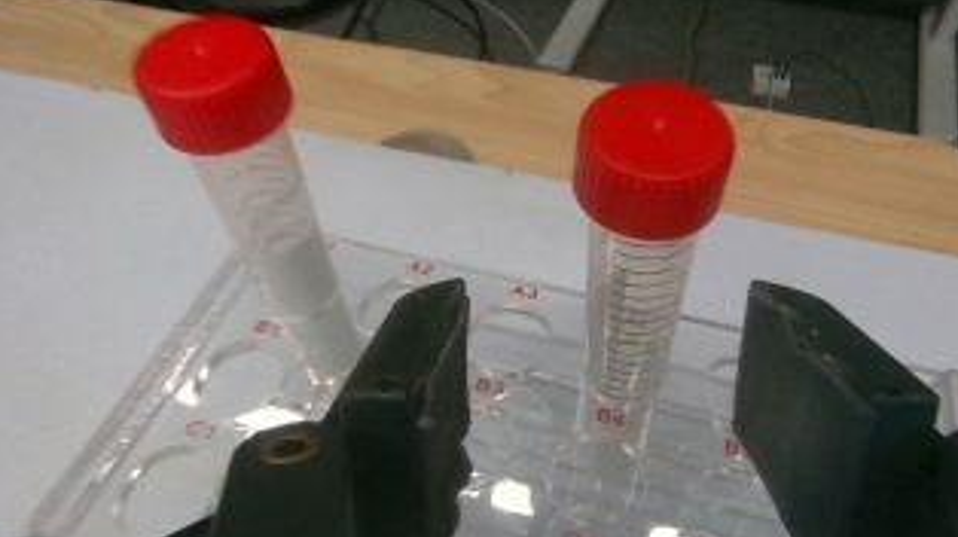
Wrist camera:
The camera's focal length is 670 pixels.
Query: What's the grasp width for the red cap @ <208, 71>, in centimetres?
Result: About 1.9 cm, judging by the image.
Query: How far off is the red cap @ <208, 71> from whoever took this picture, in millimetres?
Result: Roughly 95 mm.
